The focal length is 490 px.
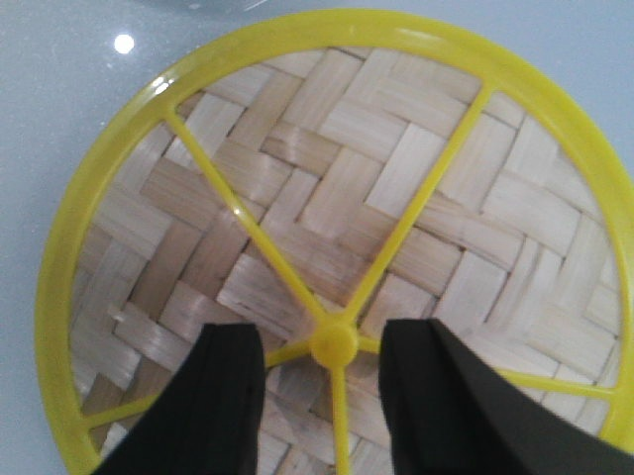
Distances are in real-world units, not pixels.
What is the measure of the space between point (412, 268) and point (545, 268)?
0.045 metres

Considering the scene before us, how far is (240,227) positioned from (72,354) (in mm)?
77

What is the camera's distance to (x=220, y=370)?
0.303ft

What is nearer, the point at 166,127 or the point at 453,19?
the point at 166,127

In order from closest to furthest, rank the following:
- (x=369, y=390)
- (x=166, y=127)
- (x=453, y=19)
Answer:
(x=369, y=390) → (x=166, y=127) → (x=453, y=19)

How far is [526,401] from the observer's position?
0.079 m

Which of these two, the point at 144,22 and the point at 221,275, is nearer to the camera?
the point at 221,275

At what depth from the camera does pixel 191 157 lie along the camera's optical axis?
0.167 metres

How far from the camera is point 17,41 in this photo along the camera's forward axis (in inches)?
7.90

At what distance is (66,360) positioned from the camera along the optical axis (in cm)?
17.4

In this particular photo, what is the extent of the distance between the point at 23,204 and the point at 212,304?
99mm

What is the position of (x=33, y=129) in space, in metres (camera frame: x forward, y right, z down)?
(0.199, -0.114, -0.039)

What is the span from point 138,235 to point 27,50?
0.099m

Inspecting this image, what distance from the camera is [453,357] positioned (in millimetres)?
92

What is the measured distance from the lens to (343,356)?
0.146 metres

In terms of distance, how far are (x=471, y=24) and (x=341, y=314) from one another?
0.127 metres

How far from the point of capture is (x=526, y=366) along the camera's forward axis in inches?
6.18

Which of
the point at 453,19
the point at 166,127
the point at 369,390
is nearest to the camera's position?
the point at 369,390

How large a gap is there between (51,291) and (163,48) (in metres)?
0.103

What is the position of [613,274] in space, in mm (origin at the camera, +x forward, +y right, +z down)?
(165, 101, 16)

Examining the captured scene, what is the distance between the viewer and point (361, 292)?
150 millimetres

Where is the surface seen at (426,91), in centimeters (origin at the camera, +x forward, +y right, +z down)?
(16.6, 3.8, -4.6)

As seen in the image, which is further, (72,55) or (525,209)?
(72,55)
